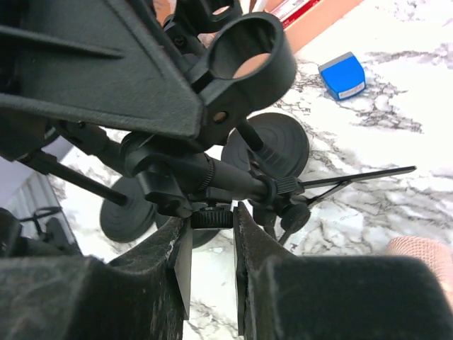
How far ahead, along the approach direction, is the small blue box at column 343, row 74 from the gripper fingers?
roughly 0.214 meters
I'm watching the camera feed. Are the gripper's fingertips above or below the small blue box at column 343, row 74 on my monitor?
below
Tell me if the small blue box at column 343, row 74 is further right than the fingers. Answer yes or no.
yes
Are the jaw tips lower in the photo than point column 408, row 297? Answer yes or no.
no
